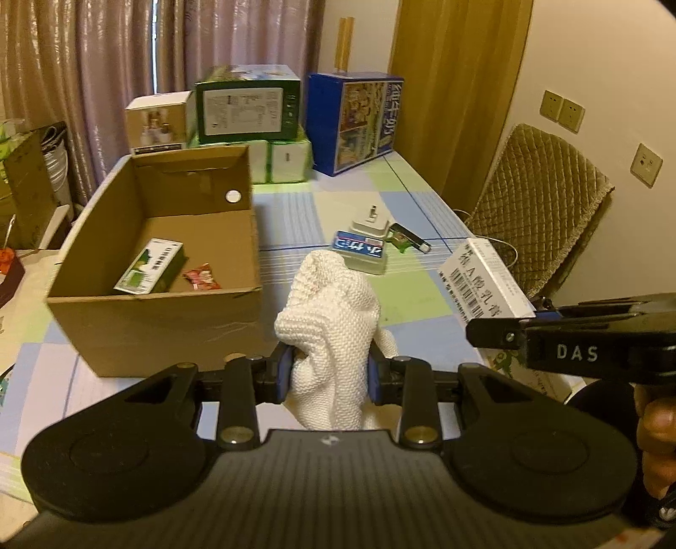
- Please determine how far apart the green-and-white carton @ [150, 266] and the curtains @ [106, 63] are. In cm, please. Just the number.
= 146.9
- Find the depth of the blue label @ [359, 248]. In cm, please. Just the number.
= 47.1
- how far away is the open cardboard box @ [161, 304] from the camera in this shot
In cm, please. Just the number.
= 23.1
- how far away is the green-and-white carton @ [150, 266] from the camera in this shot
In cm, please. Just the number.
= 38.4
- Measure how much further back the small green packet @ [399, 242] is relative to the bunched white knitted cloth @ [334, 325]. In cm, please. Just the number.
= 40.3
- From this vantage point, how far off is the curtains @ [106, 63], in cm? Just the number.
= 101.0
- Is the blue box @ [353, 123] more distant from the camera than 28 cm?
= Yes.
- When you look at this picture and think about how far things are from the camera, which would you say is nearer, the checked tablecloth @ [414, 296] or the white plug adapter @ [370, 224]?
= checked tablecloth
